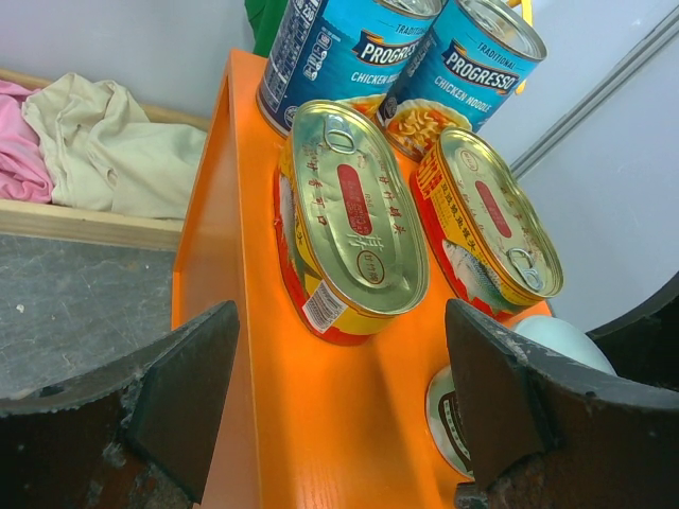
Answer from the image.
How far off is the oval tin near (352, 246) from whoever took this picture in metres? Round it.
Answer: 0.21
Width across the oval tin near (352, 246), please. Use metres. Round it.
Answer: 0.08
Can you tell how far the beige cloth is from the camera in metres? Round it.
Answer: 0.54
